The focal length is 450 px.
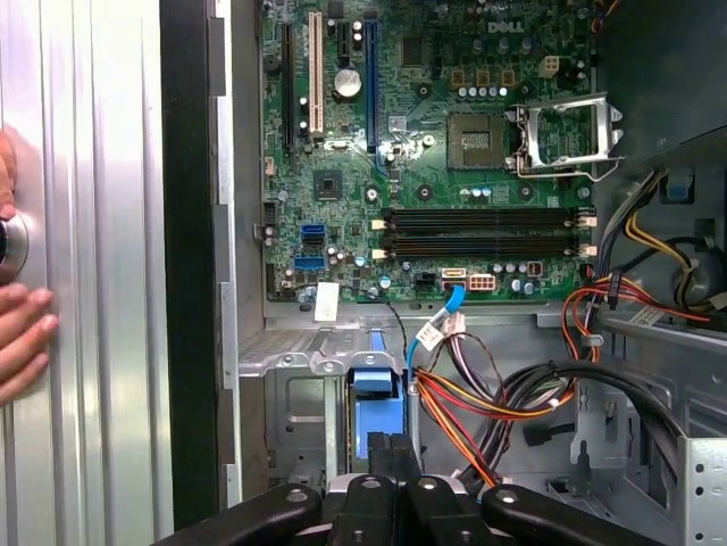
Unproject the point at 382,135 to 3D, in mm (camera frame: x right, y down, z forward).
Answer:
(14, -106, 331)

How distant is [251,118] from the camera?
314 mm

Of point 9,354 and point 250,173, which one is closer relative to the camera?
point 250,173

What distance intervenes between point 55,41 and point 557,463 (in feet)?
1.70

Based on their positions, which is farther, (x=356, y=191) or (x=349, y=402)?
(x=356, y=191)

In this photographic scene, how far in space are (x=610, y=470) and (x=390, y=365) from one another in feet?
0.72

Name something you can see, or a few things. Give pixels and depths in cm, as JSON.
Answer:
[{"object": "green motherboard", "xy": [454, 149], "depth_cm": 33.1}, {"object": "blue bracket", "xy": [377, 403], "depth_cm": 19.7}]

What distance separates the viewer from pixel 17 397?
1.174ft

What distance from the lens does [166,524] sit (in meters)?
0.36

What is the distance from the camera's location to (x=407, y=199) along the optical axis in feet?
1.09

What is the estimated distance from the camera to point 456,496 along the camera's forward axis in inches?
4.31

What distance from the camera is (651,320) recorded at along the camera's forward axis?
28.9 cm

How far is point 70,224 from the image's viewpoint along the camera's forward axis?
1.164ft

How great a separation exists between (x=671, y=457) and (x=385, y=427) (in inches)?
6.13

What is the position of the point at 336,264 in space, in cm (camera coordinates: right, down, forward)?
(-2.0, -1.1, 33.3)

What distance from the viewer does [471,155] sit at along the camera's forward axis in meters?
0.33

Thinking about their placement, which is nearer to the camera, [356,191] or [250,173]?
[250,173]

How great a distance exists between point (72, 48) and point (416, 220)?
302 millimetres
